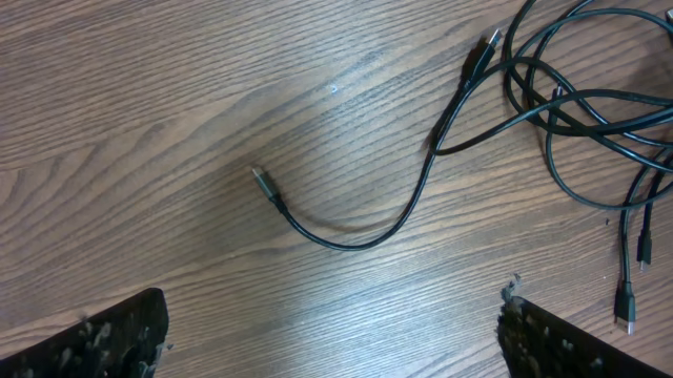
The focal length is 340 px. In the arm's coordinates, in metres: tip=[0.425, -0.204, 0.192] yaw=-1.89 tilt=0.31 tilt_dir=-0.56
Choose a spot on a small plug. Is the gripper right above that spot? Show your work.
Small plug: pixel (625, 298)
Spot straight below the gripper: (318, 194)
Gap right in the picture ≈ 0.293 m
Gap up in the picture ≈ -0.100 m
Picture right, in the arm's axes = (cos(yaw), sin(yaw)) = (cos(-1.89), sin(-1.89)) = (-0.314, -0.949)
Picture up, in the arm's axes = (-sin(yaw), cos(yaw)) = (0.949, -0.314)
Move = gap right × picture right + gap up × picture up = 0.293 × (-0.314, -0.949) + (-0.100) × (0.949, -0.314) = (-0.187, -0.247) m
New position = tip + move = (0.425, -0.204) + (-0.187, -0.247) = (0.238, -0.451) m
Distance to move = √((-0.187)² + (-0.247)²) = 0.310 m
Lined up (within 0.02 m)? 0.310 ≥ 0.02, so no
